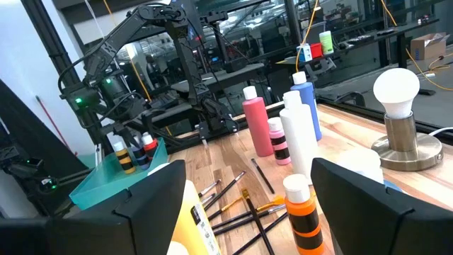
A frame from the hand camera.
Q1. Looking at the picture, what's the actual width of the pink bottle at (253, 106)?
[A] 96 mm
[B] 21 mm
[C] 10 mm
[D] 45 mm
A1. [D] 45 mm

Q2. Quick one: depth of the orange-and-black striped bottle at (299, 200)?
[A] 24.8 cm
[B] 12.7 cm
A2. [A] 24.8 cm

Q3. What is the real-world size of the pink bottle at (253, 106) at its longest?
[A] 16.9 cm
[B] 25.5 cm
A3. [A] 16.9 cm

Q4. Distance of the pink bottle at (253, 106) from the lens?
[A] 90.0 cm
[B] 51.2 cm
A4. [B] 51.2 cm

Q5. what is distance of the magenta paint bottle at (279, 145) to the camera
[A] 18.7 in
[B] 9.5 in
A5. [A] 18.7 in

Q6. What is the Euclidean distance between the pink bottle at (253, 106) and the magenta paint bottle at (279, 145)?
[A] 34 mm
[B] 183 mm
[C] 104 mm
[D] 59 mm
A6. [C] 104 mm

